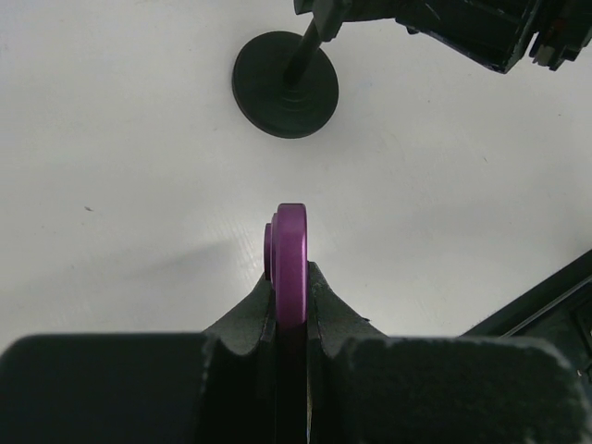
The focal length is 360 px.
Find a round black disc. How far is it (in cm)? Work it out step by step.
Pixel: (282, 110)
Edge pixels: (239, 54), (330, 116)
Size in pixels = sqrt((330 - 239)^2 + (116 - 54)^2) = 110 px
Real size: about 10.9 cm
Depth = focal length * real size / size in pixels = 360 * 10.9 / 110 = 35.7 cm
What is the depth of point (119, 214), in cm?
31.7
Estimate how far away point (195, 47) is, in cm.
35.5
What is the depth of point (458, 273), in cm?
41.3
